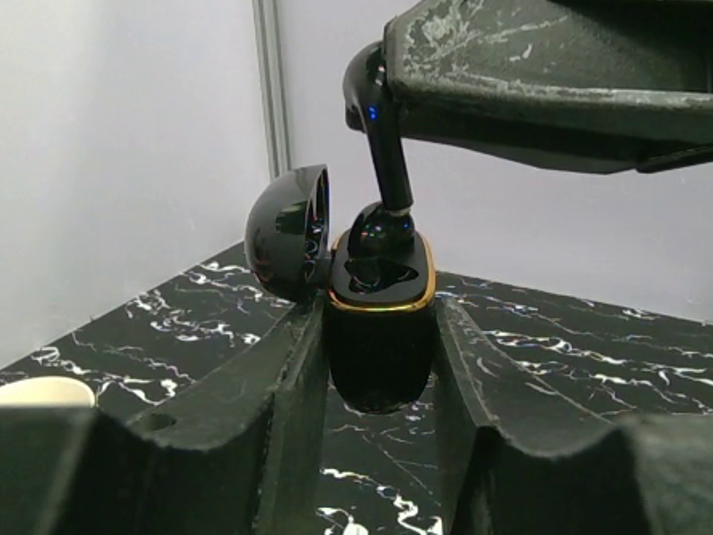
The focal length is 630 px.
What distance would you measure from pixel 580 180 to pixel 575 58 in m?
0.701

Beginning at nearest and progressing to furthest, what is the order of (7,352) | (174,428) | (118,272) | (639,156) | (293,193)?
(174,428) < (293,193) < (639,156) < (7,352) < (118,272)

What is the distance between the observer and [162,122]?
806mm

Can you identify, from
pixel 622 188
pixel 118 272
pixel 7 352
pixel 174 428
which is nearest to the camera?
pixel 174 428

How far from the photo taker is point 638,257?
2.522 ft

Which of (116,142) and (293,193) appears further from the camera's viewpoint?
(116,142)

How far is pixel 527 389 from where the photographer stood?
9.0 centimetres

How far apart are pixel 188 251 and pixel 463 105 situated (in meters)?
0.826

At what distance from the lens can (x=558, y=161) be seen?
15.1 centimetres

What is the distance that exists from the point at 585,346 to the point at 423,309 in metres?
0.590

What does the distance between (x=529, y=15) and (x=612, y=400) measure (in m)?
0.536

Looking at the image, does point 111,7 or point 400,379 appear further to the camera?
point 111,7

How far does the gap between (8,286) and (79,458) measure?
2.411 ft

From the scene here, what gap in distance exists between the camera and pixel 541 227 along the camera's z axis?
2.684 feet

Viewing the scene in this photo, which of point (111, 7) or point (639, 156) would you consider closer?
point (639, 156)

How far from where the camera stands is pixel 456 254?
88.2cm

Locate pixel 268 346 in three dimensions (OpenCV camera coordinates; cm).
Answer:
(-1.5, 1.3, 11.0)

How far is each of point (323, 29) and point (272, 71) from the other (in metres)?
0.109

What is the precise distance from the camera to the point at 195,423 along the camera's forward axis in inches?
2.98

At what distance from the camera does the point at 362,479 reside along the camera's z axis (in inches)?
20.08

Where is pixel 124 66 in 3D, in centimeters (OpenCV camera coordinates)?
(-27.4, -23.8, 73.9)

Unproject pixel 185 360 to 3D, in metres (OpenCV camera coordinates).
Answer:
(-0.182, 0.098, 0.683)

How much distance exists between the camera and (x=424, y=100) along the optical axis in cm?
10.7
